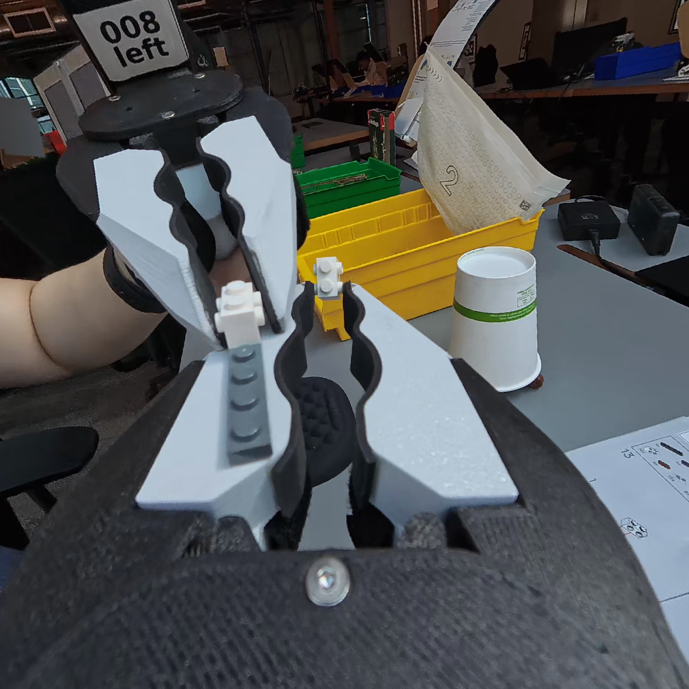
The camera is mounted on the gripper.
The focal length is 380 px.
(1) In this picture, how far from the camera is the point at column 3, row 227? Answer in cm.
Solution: That's 222.7 cm.
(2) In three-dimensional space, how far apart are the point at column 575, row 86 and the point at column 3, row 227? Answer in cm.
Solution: 338.3 cm
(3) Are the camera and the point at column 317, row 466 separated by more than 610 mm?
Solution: no
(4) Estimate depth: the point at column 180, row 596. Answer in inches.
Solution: I'd estimate 2.0 in.
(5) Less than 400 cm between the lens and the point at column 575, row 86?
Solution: yes
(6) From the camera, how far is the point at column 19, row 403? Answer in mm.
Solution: 1785 mm or so.
